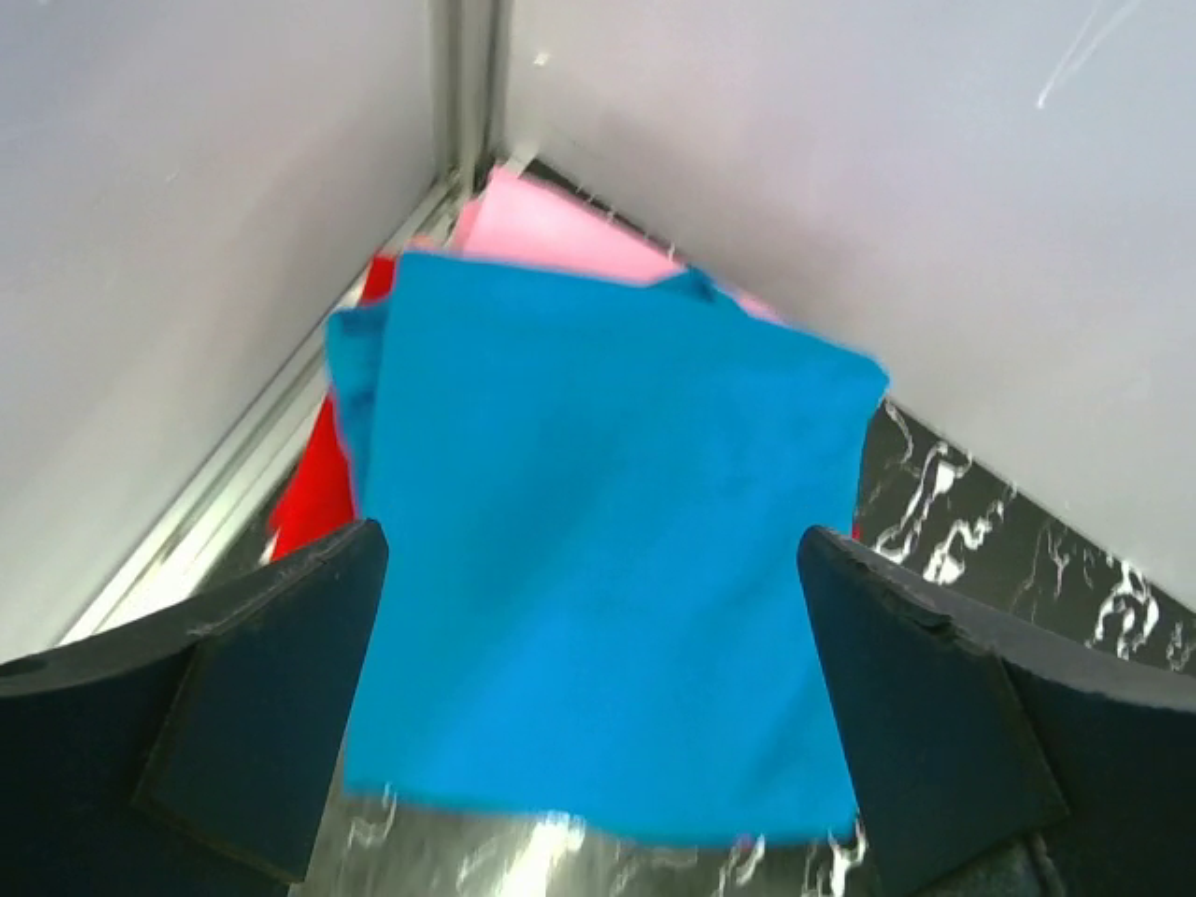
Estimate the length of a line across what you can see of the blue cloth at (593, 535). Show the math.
Actual size ~ 20.4 cm
Edge pixels: (573, 812), (612, 283)
Size in the image = sqrt((612 - 573)**2 + (812 - 283)**2) = 530 px
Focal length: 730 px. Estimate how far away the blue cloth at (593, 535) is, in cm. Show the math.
Depth = focal length * actual size / size in the image = 730 * 20.4 / 530 = 28.1 cm
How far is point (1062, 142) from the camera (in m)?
0.274
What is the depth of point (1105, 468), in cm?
42.8
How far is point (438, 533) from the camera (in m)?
0.264
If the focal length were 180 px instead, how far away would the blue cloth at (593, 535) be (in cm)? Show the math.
Depth = focal length * actual size / size in the image = 180 * 20.4 / 530 = 6.9 cm
